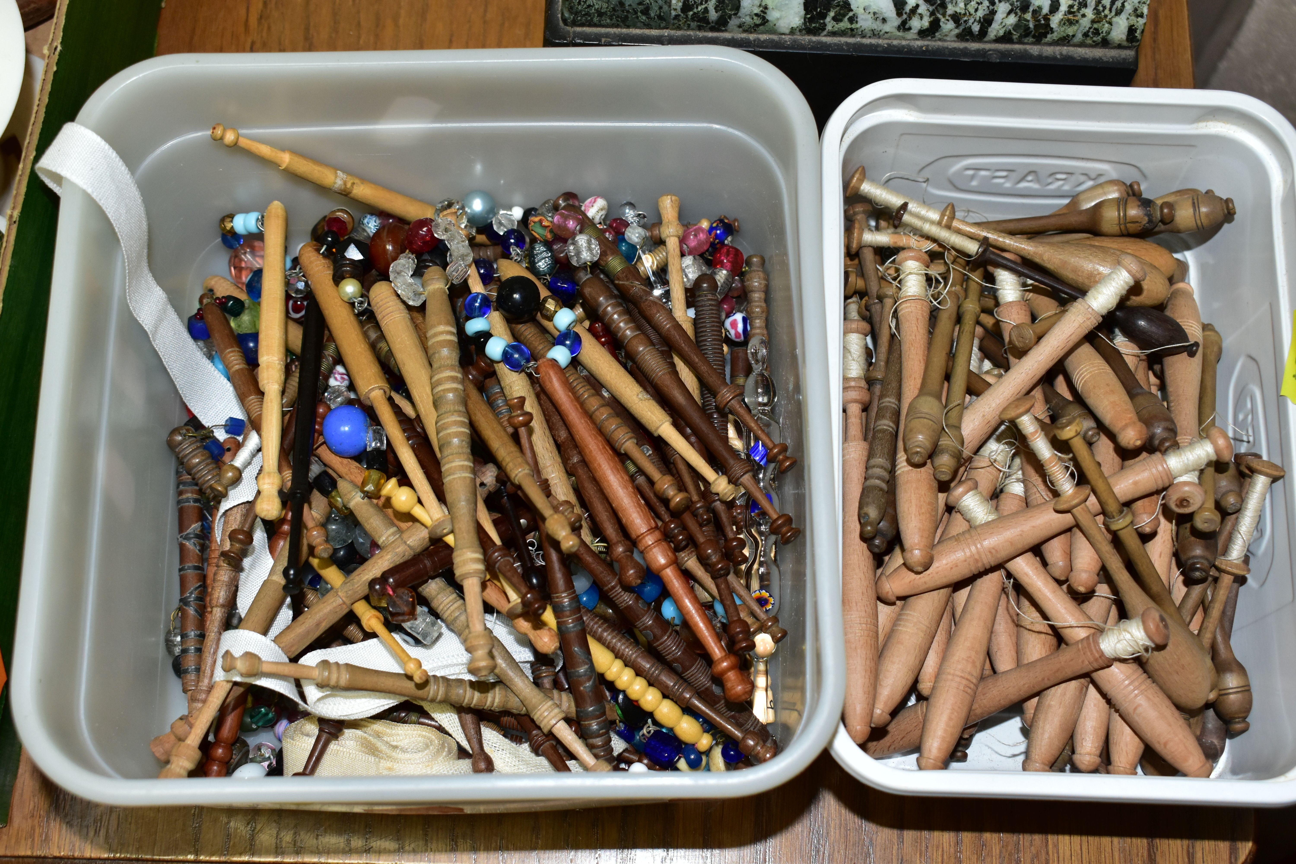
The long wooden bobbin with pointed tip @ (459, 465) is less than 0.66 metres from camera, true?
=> yep
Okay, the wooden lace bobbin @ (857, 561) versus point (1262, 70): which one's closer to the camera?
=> the wooden lace bobbin @ (857, 561)
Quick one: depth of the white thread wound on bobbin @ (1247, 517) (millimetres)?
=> approx. 305 millimetres
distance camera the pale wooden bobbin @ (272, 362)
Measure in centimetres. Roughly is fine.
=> approx. 32 centimetres
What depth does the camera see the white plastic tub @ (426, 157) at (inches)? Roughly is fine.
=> approx. 13 inches
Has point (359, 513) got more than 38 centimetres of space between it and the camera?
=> nope
